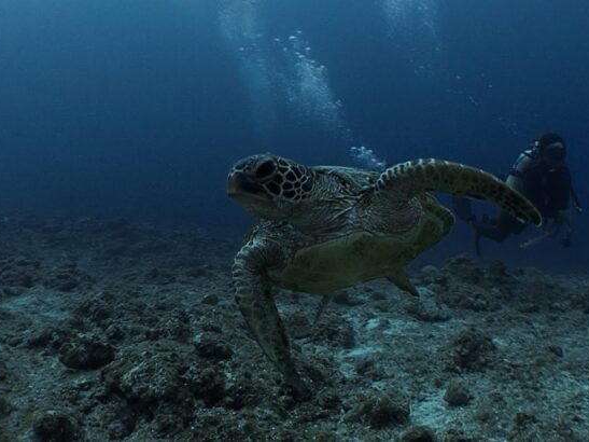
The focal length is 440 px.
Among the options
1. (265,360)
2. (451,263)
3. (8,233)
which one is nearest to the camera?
(265,360)

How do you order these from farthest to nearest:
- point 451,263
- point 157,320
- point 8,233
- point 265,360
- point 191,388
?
point 8,233
point 451,263
point 157,320
point 265,360
point 191,388

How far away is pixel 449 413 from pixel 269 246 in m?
1.82

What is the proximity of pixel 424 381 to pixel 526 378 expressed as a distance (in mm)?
854

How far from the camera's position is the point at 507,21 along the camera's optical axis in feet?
263

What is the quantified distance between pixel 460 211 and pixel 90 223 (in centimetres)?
1423

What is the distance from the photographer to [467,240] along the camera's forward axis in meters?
31.8

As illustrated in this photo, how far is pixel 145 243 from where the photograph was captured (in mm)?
13842

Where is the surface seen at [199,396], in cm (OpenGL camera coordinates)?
(-64, -118, -294)

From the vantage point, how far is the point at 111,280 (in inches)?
354

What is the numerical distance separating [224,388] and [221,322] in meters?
1.42

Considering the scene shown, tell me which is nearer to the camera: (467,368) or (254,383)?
(254,383)

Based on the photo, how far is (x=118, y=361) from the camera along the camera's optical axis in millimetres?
3157

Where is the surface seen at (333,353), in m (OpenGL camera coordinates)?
(0.38, -1.31, -4.35)

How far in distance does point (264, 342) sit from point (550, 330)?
4.55 m

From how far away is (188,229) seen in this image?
2158 centimetres

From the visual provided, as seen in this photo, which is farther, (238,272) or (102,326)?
(102,326)

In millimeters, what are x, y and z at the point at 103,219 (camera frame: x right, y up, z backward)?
(-9634, 81, -22041)

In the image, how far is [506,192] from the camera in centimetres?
326

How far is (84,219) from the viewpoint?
20.2 meters

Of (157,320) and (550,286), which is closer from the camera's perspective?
(157,320)

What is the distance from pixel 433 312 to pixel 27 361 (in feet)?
15.5

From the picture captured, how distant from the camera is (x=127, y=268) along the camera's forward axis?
1040 centimetres
